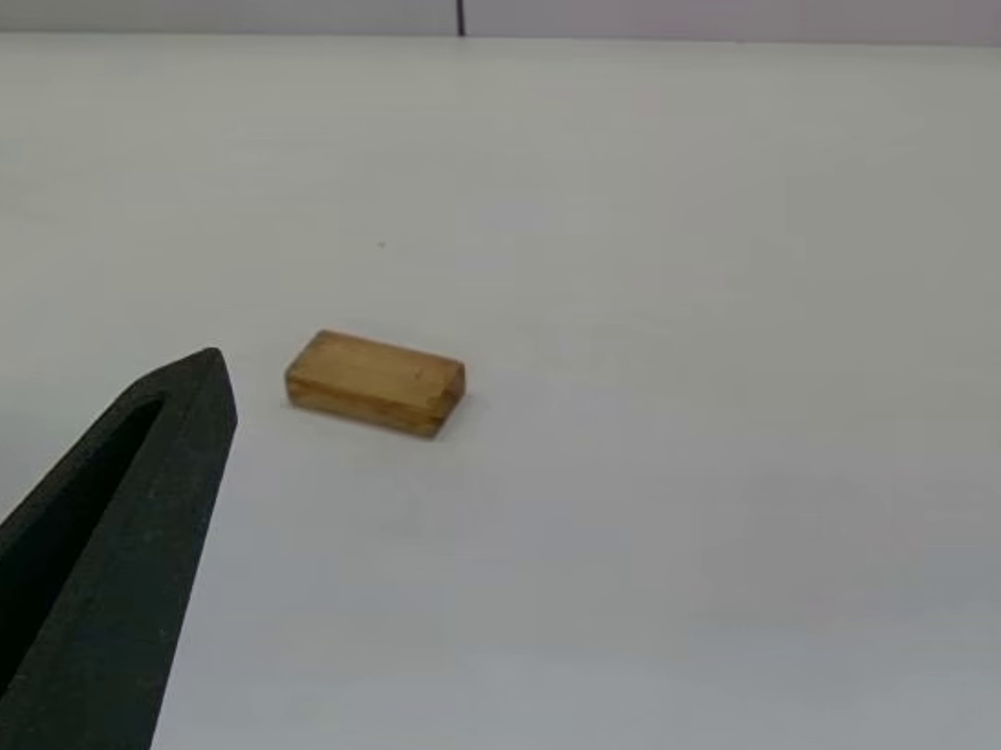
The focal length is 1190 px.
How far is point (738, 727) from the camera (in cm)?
31.1
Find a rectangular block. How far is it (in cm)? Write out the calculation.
Location: (376, 383)
Opposite edges: (291, 363), (459, 403)
Span in the image = sqrt((459 - 291)^2 + (403 - 363)^2) = 173 px
True span: about 6.0 cm
Depth = focal length * true span / span in the image = 1190 * 6.0 / 173 = 41.3 cm
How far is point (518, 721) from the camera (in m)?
0.312
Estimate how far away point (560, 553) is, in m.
0.360
